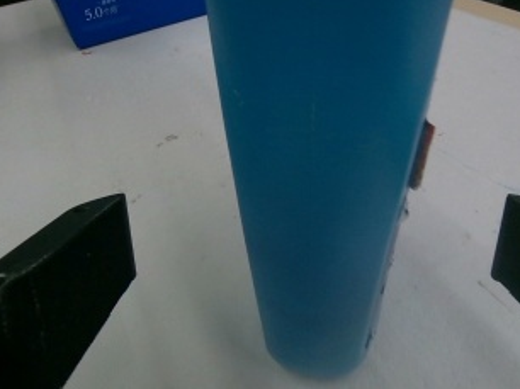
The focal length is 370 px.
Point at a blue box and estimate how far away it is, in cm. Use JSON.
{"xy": [109, 11], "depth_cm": 36.9}
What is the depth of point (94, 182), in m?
0.23
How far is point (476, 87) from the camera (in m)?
0.29
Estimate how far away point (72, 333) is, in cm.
7.0
